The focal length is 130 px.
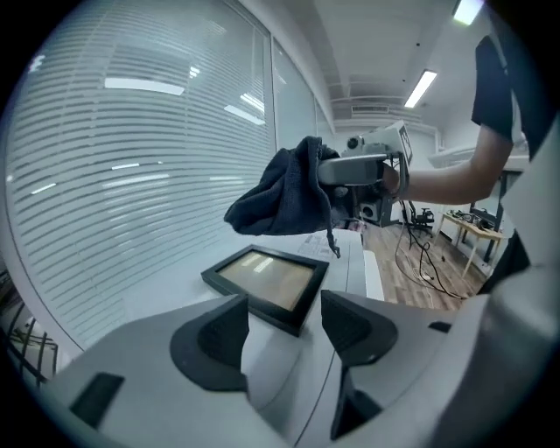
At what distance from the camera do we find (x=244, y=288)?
0.483 feet

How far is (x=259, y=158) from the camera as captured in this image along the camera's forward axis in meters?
0.659

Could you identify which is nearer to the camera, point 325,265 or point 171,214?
point 325,265

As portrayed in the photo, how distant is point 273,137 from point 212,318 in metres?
0.899

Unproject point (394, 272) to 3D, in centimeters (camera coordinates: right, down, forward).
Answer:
(141.1, 59.3, 129.0)

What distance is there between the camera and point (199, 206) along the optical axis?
1.344 ft

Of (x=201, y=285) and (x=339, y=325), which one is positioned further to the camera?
(x=201, y=285)

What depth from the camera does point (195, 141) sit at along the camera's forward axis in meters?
0.355

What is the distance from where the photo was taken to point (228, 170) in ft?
1.647

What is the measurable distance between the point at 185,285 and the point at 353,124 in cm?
372.7

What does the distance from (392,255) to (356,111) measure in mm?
3024

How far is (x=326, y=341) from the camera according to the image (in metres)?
0.090

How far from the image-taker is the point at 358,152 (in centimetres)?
16.2

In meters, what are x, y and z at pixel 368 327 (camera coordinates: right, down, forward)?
(0.051, 0.059, 0.056)

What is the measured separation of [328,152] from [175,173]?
429 mm

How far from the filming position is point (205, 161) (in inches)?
15.93

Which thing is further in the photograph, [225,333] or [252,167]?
[252,167]
